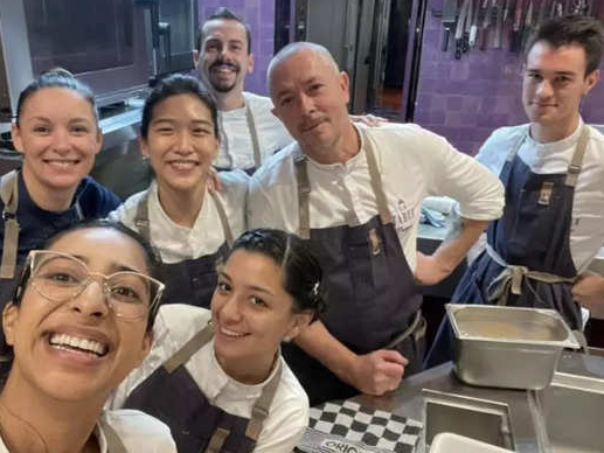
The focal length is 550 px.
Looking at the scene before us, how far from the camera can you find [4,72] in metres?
1.34

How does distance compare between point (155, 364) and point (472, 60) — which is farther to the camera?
point (472, 60)

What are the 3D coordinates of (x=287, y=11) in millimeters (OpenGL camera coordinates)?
(-95, 1417, -3619)

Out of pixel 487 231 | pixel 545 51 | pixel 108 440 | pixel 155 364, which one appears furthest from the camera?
pixel 487 231

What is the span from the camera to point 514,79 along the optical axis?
133 inches

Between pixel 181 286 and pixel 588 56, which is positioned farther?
pixel 588 56

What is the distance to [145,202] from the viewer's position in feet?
4.48

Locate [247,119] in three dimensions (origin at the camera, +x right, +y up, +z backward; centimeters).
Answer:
(-21, 41, -210)

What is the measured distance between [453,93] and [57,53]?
2.53m

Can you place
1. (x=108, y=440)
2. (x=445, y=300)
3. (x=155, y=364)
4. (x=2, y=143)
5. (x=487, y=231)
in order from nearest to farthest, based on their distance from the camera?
(x=108, y=440) < (x=155, y=364) < (x=2, y=143) < (x=487, y=231) < (x=445, y=300)

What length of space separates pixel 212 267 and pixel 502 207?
92 cm

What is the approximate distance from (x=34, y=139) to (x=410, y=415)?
103cm

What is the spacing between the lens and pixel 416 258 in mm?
1680

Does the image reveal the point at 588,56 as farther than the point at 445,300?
No

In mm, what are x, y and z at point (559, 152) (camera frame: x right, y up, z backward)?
(806, 233, -1782)

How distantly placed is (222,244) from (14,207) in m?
0.49

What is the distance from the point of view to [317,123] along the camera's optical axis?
1427 millimetres

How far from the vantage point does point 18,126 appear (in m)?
1.22

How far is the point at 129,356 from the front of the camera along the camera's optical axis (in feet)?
2.56

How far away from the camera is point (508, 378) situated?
4.36 ft

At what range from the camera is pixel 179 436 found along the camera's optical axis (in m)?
1.09

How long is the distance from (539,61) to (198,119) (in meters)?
1.07

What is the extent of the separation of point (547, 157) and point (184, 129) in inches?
46.2
